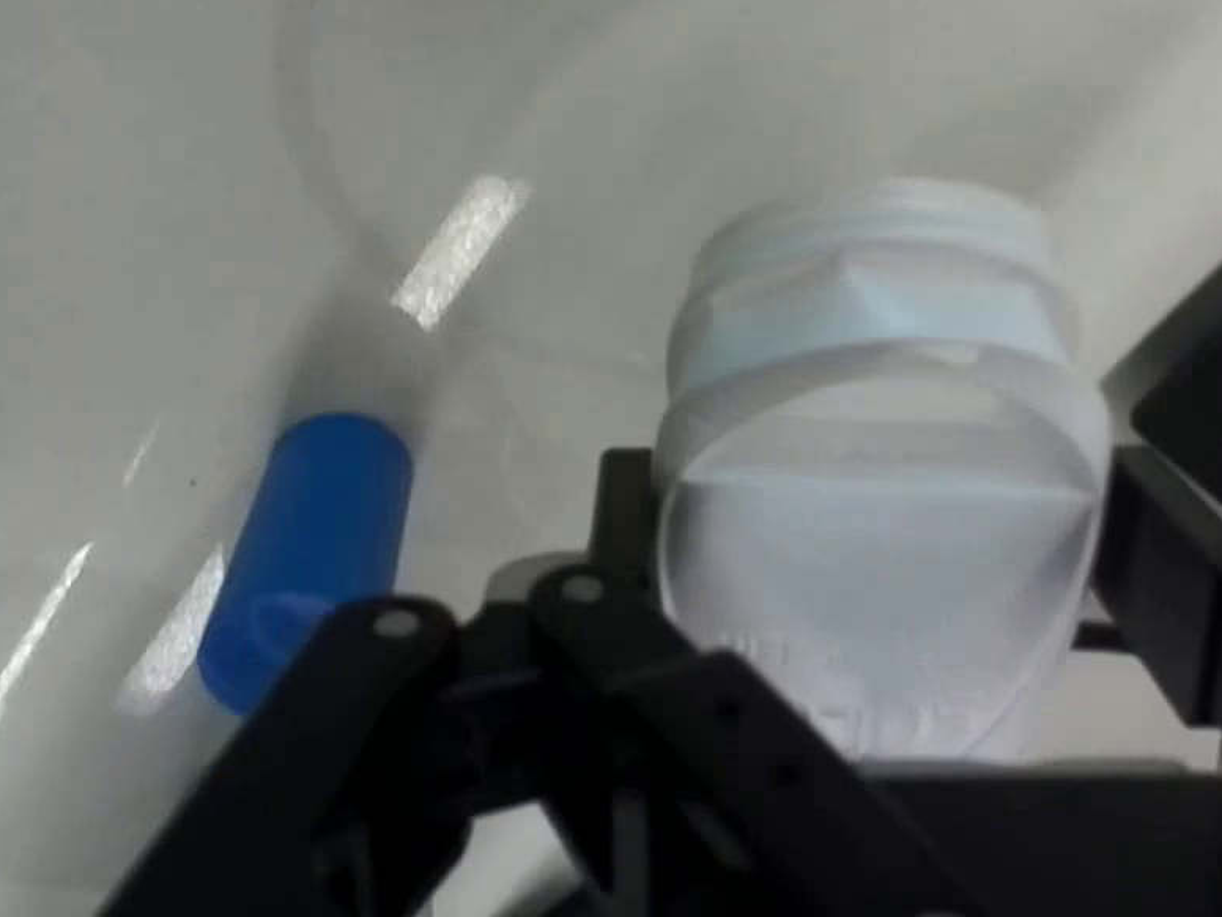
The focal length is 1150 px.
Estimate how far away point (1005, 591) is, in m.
0.152
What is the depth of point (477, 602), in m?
0.267
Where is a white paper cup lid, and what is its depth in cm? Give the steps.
Location: (884, 413)
Edge pixels: (655, 442), (1106, 493)
Span in pixels = √((1106 − 655)² + (493 − 442)²) = 454 px
Actual span ≈ 5.8 cm
Distance from the camera = focal length × actual span / span in pixels = 1150 × 5.8 / 454 = 14.7 cm
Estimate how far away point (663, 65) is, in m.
0.214
